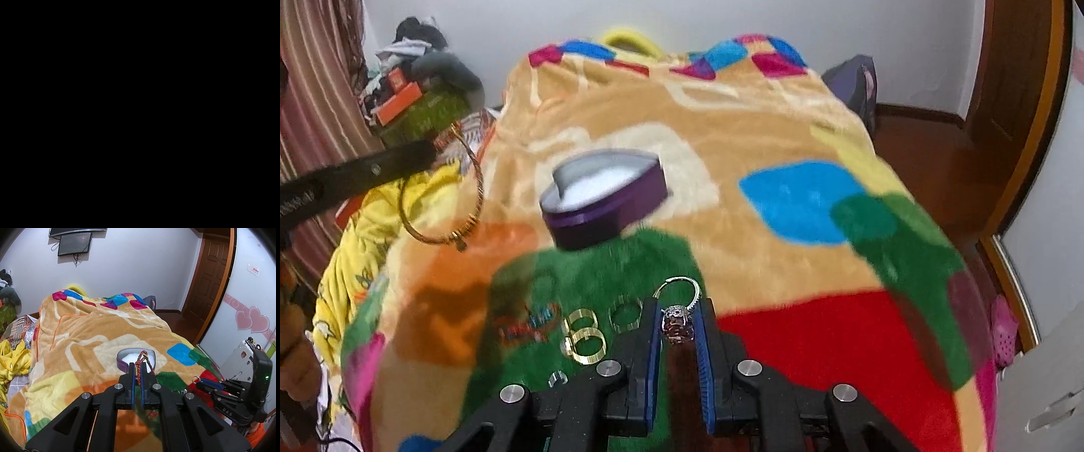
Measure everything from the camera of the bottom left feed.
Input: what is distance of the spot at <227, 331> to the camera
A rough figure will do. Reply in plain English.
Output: Roughly 836 mm.
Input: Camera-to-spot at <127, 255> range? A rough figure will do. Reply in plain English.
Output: The camera is 1097 mm from the spot at <127, 255>.
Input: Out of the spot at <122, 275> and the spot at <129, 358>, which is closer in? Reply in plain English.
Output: The spot at <129, 358>, it seems.
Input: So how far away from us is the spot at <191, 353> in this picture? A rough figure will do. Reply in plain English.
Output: 343 mm or so.
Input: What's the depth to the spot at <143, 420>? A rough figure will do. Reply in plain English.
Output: Around 154 mm.
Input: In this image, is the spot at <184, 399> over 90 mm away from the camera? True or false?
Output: false
